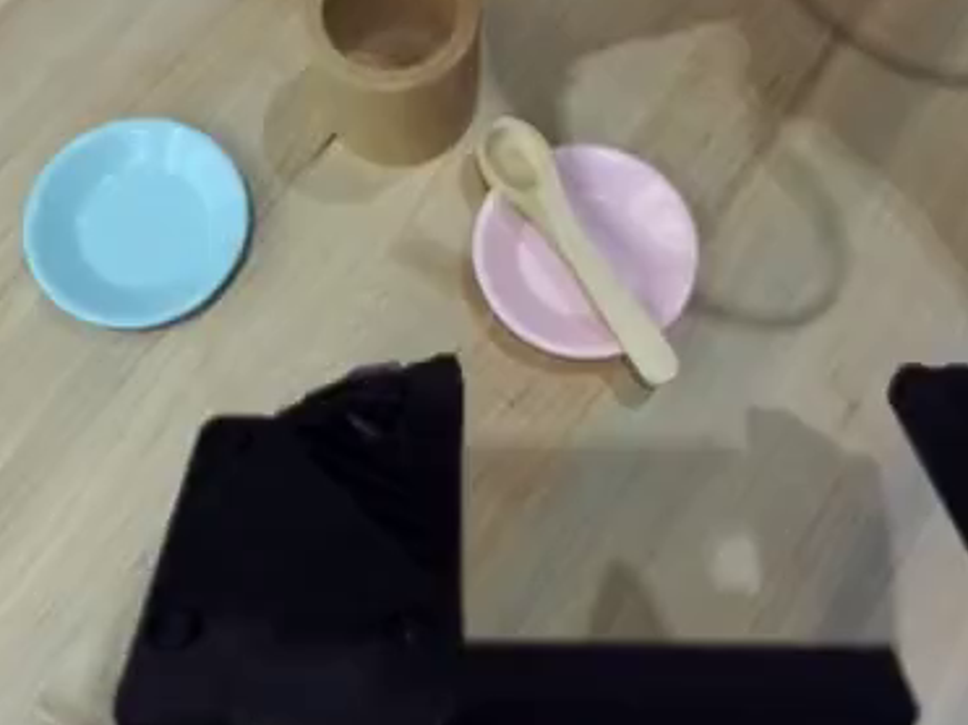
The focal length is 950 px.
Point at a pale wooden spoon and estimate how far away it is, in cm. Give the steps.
Position in the image: (577, 246)
Opposite edges: (491, 125), (650, 386)
Apparent span = √((650 - 491)² + (386 - 125)²) = 306 px
Actual span ≈ 10.8 cm
Depth = focal length × actual span / apparent span = 950 × 10.8 / 306 = 33.5 cm
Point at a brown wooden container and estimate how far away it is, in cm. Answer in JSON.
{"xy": [397, 45], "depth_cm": 35.5}
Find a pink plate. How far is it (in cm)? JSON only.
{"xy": [643, 220], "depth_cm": 34.1}
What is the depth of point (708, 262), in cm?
34.4
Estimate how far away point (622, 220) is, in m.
0.34
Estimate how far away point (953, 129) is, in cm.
35.8
